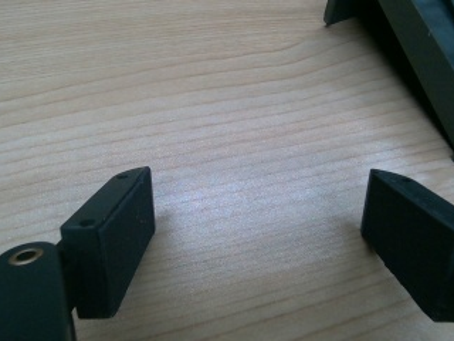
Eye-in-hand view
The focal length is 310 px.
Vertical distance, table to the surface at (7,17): 0 mm
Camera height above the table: 106 mm
